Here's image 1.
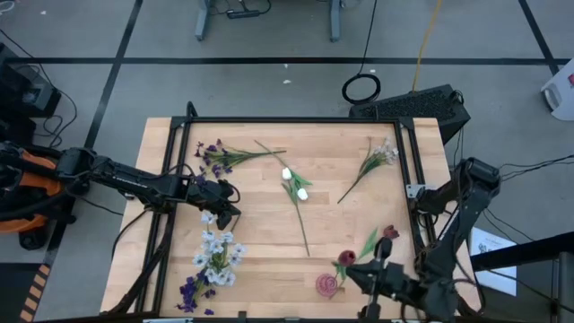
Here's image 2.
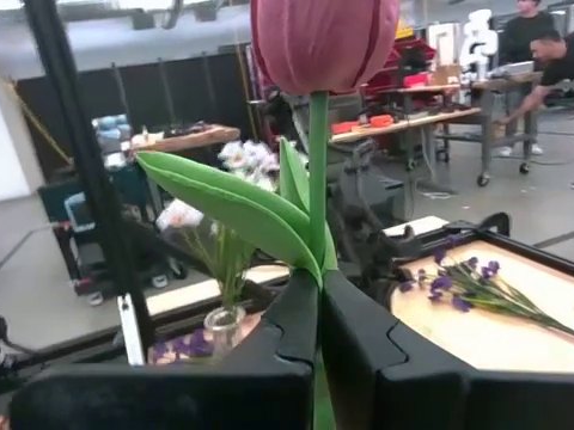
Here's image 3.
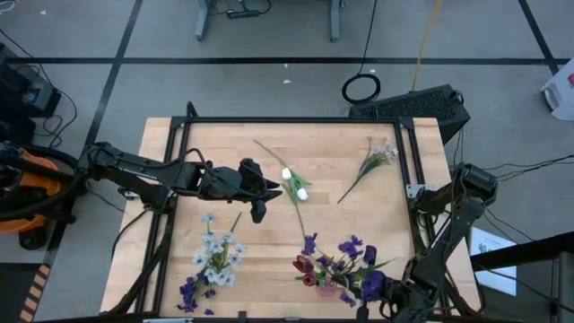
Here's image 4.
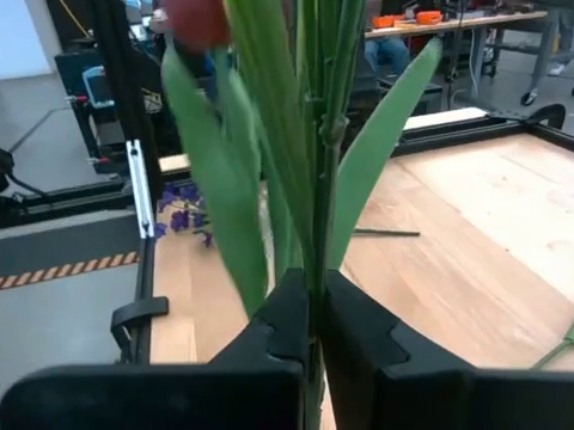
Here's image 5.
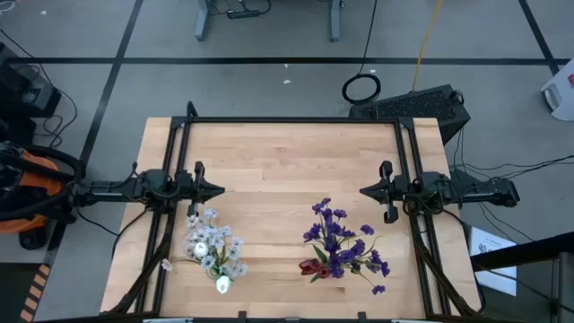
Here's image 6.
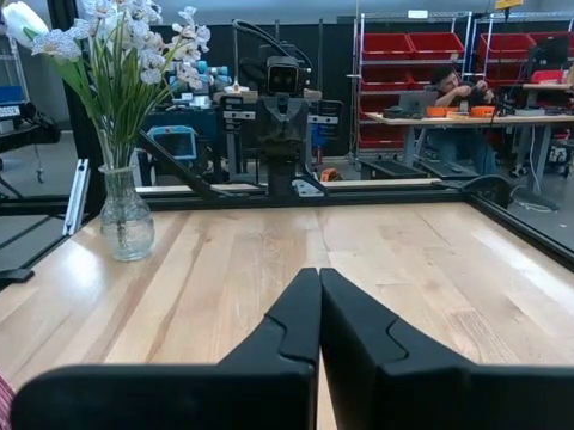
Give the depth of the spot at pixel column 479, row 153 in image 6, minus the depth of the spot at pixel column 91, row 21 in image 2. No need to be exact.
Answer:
-0.8 metres
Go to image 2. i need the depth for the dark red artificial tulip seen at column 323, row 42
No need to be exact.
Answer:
about 0.1 metres
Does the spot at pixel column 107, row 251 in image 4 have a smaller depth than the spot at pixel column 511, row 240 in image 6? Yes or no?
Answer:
no
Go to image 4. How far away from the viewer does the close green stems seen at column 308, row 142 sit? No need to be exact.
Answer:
about 0.1 metres
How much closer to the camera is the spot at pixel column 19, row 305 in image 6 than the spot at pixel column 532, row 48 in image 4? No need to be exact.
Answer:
2.8 metres
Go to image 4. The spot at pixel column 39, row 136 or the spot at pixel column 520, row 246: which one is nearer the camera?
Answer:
the spot at pixel column 520, row 246
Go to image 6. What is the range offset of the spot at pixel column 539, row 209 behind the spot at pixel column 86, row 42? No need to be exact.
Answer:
about 2.6 metres
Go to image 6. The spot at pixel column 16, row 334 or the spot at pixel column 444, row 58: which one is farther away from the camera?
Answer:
the spot at pixel column 444, row 58
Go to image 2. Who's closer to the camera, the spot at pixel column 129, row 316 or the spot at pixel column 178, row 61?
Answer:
the spot at pixel column 129, row 316
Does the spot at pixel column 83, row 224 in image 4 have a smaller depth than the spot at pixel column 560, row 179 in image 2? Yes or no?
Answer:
yes
